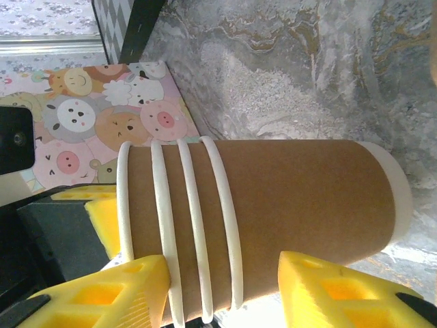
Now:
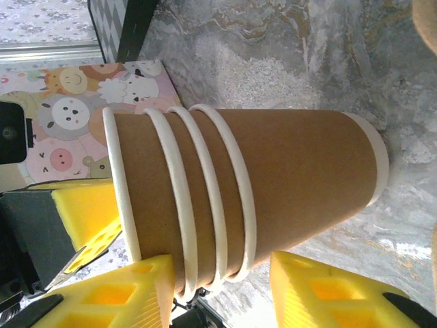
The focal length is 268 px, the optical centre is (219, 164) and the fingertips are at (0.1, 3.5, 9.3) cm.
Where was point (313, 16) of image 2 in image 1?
[323, 35]
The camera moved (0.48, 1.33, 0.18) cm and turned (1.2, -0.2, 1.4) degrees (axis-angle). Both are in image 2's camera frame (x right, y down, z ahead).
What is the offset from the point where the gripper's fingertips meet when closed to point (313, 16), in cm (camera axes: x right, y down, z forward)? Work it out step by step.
Match in image 1: (323, 35)
Lens distortion: small
With the camera's turn undone = (323, 35) rotated by (-1.2, 0.2, -1.4) degrees = (320, 39)
Disparity in y = 39 - 16 = 23 px
Pixels from centre = 39 - 164 = -125 px
Depth = (focal length · move down - pixels from centre · move ahead) / disparity = (268 · 1.33 - (-125) · 0.18) / 23 = (356.44 - (-22.5)) / 23 = 378.94 / 23 = 16.5 cm
Right of the camera ≈ 5.9 cm
Down from the camera ≈ -9.3 cm
Offset = (right, down, depth) - fingertips = (5.9, -9.3, 16.5) - (0.1, 3.5, 9.3) = (5.8, -12.8, 7.2) cm
Would closing now pinch that exact spot? no
